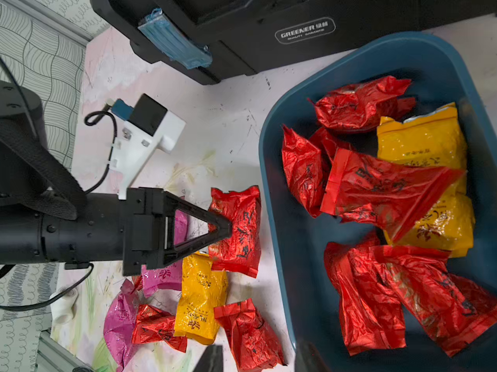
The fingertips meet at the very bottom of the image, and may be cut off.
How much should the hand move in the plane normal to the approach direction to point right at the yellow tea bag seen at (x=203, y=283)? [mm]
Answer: Left: 65 mm / down: 131 mm.
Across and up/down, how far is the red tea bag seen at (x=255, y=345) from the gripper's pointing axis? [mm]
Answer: Left: 1 mm / down: 160 mm.
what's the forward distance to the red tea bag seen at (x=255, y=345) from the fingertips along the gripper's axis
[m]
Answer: Around 0.127 m.
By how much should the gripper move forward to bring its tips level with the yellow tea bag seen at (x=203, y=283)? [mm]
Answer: Around 184 mm.
